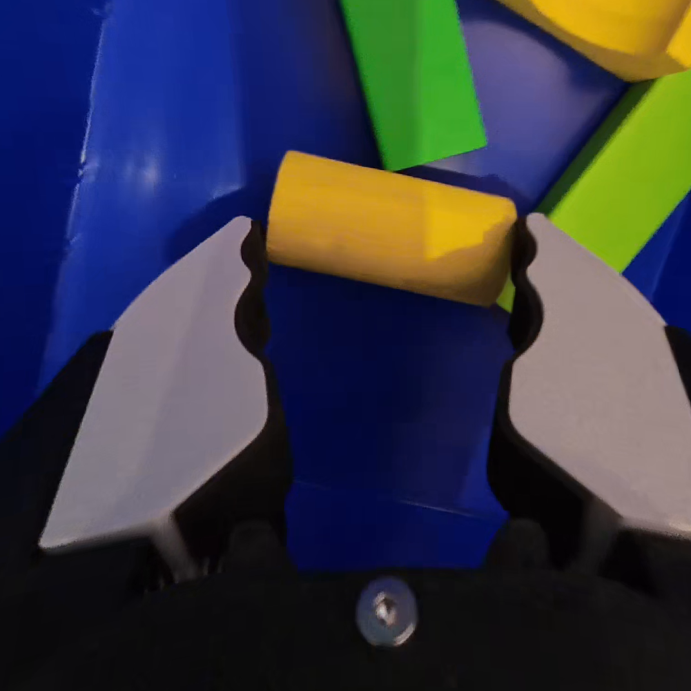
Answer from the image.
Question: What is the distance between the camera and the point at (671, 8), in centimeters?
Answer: 11.1 centimeters.

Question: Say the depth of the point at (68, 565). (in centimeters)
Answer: 6.7 centimeters.

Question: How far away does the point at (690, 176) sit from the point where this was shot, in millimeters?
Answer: 134 millimeters.

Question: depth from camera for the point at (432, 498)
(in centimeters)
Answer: 19.5 centimeters.

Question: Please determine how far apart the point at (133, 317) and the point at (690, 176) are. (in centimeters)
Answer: 14.8 centimeters.

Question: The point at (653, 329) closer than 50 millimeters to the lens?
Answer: No.

